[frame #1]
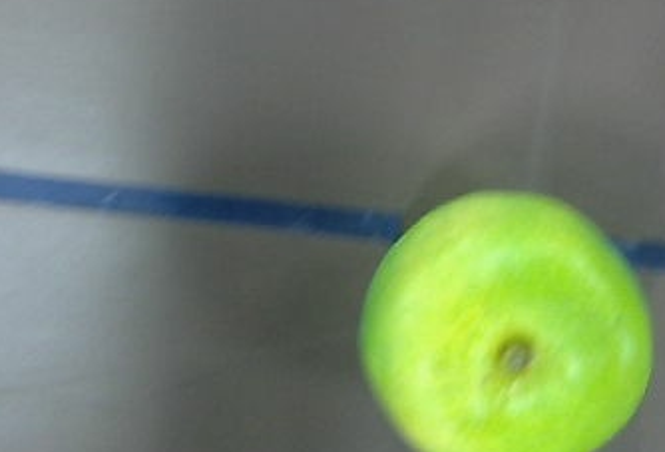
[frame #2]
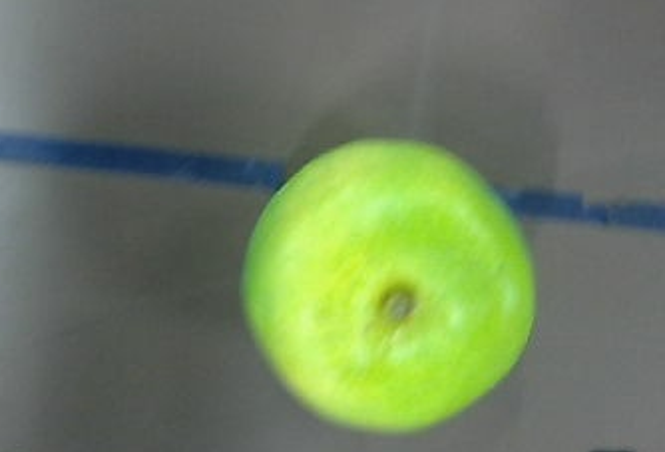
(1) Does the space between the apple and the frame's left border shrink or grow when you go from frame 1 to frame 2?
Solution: shrink
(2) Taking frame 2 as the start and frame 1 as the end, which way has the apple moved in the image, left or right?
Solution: right
